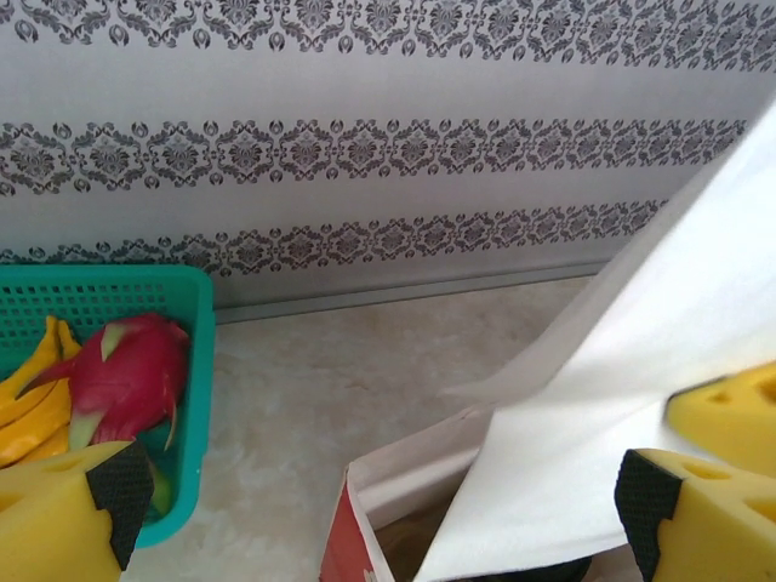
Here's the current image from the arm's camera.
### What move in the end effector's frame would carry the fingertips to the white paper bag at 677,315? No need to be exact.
7 centimetres right, 2 centimetres up, 3 centimetres forward

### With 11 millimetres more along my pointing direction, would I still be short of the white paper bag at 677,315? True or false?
True

